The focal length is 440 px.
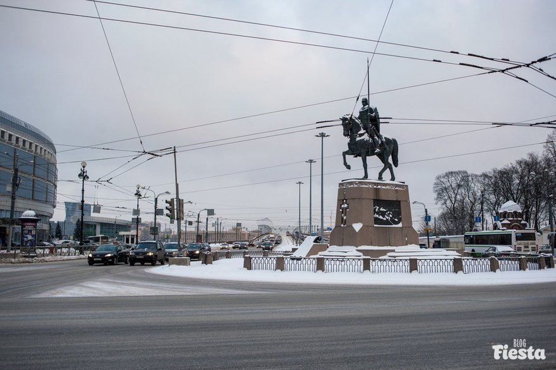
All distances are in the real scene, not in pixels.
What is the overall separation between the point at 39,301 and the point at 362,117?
1992 cm

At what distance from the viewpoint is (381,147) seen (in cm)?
2802

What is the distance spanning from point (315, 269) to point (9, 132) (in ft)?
251

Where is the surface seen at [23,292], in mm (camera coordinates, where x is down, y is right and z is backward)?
(3544, -8366, -14602)

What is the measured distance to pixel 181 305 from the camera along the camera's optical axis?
11.6m

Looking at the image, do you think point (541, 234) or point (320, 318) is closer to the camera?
point (320, 318)

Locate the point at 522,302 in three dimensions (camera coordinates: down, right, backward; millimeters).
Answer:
(3142, 6529, -11836)

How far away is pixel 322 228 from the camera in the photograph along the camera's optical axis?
51250mm

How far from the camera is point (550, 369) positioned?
5582 millimetres

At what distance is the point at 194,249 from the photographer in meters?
42.8

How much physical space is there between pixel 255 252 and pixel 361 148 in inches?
597

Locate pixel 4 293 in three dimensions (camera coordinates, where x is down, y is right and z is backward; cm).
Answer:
(347, -871, -1414)

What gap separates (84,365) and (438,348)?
197 inches

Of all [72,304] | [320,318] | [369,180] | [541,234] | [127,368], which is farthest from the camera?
[541,234]

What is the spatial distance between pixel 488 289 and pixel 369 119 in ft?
42.2

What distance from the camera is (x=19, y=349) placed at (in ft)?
21.7

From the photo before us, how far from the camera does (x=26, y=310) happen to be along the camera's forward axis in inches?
412

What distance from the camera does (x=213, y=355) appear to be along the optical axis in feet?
20.7

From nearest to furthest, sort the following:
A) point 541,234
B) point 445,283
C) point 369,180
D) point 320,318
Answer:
point 320,318, point 445,283, point 369,180, point 541,234

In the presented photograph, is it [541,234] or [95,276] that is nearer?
[95,276]

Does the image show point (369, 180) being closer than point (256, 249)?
Yes

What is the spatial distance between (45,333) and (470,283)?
1629cm

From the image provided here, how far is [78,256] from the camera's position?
154 ft
